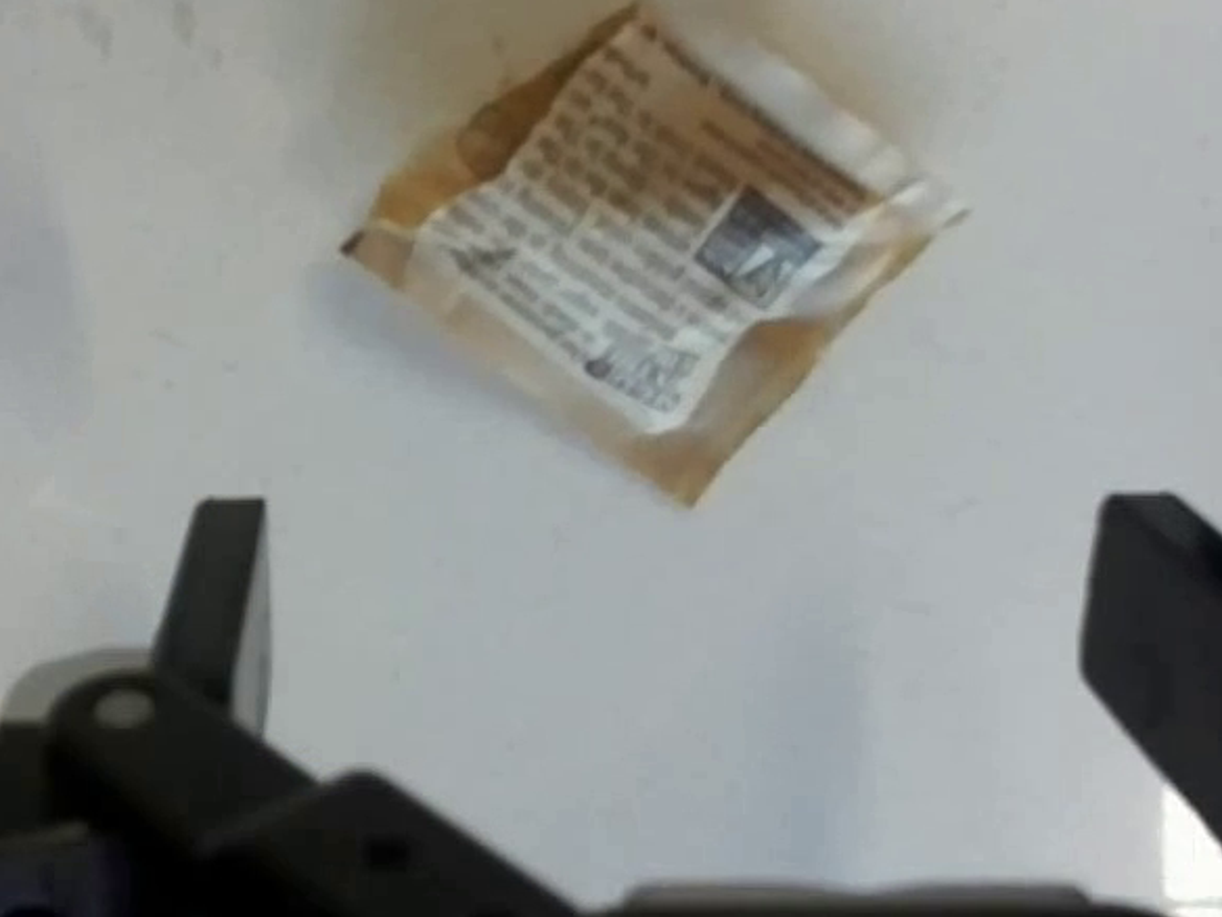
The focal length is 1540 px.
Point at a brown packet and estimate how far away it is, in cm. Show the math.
Location: (645, 235)
Opposite edges: (521, 388), (782, 61)
Size in pixels = sqrt((782 - 521)^2 + (388 - 61)^2) = 418 px
Real size: about 4.7 cm
Depth = focal length * real size / size in pixels = 1540 * 4.7 / 418 = 17.3 cm
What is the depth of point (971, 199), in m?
0.18
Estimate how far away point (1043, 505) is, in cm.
19.2
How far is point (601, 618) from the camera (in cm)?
19.4
